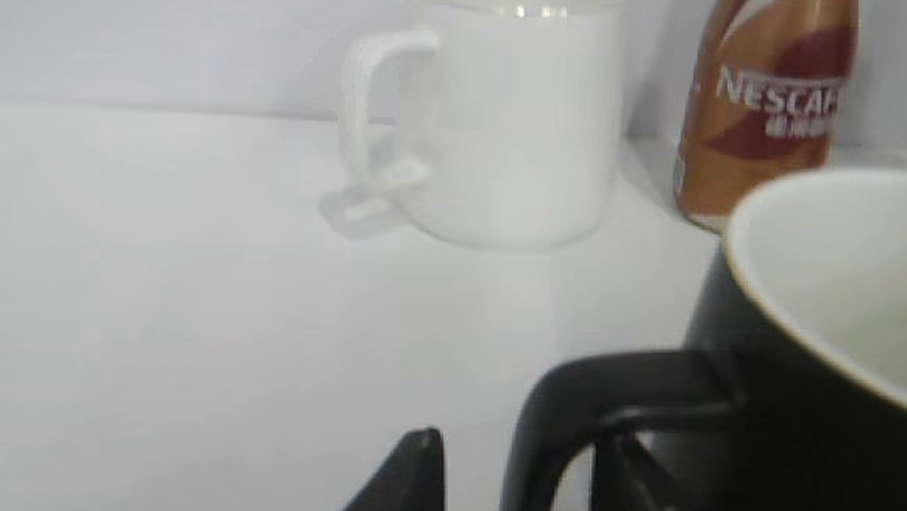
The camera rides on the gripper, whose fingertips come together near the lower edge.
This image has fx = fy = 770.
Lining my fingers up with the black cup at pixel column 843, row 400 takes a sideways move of 41 millimetres to the right.
